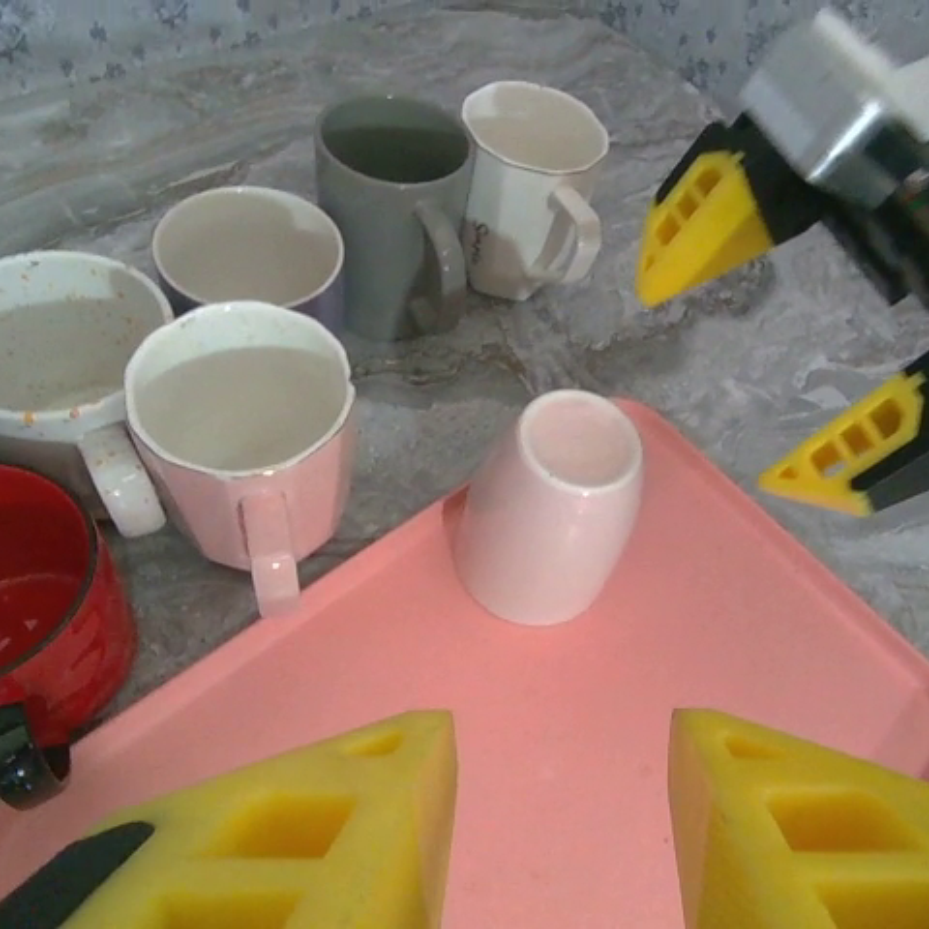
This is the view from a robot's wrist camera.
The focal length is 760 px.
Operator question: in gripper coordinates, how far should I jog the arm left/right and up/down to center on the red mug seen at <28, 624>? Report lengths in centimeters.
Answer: It's 22.6 cm to the left and 12.7 cm down in the gripper's frame.
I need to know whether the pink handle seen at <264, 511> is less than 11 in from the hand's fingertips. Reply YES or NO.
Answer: YES.
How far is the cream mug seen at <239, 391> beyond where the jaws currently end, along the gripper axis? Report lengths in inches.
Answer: Approximately 9.2 in.
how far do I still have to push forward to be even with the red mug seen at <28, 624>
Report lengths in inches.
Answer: 7.4 in along the approach axis.
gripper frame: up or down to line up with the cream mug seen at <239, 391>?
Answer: It's down in the gripper's frame.
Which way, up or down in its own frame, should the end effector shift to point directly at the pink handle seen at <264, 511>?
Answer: Go down.
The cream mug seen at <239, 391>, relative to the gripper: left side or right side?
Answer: left
